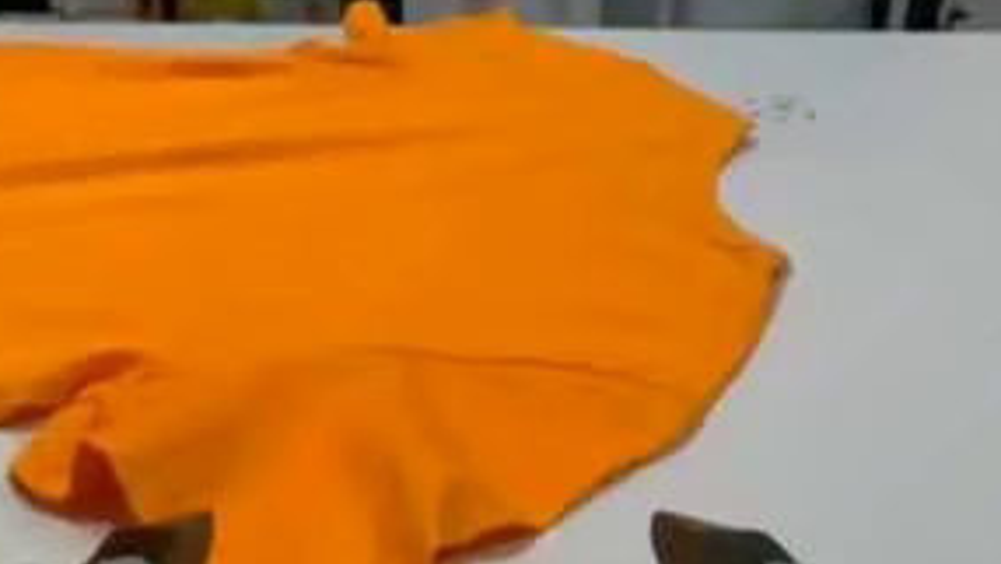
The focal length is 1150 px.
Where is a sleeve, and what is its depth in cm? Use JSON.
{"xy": [334, 457], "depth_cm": 34.1}
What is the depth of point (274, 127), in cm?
58.9
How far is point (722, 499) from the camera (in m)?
0.325
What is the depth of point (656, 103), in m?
0.605
